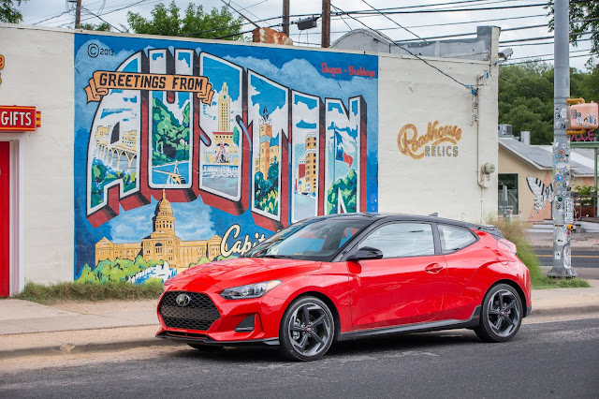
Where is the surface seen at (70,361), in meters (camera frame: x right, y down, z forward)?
(-2.45, 1.73, 8.65)

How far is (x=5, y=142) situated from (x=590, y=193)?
112ft

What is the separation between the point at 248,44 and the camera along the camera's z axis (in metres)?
14.9

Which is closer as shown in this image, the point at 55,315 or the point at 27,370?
the point at 27,370

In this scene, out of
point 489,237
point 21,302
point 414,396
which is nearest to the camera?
point 414,396

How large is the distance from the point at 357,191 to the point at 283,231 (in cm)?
649

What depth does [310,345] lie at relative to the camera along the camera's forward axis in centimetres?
846

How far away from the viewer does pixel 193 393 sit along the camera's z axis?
22.9 ft

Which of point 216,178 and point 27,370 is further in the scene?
point 216,178

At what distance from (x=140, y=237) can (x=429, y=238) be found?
19.8ft

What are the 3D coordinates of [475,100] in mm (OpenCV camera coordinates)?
(3899, -2182, 17828)

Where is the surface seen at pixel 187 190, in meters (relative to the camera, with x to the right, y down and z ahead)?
(-1.98, -0.16, 14.30)

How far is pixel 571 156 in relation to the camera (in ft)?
165

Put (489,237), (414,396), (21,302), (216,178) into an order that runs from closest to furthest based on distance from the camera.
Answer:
(414,396), (489,237), (21,302), (216,178)

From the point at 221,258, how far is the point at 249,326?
674 centimetres

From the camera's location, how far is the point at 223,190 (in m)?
14.7

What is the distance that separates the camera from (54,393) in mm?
6973

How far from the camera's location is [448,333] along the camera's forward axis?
10906 millimetres

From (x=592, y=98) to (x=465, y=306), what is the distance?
90.8 ft

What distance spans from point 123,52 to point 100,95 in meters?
0.84

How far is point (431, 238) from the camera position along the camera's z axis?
381 inches

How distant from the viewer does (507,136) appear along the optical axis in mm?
50938

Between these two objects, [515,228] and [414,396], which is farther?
[515,228]
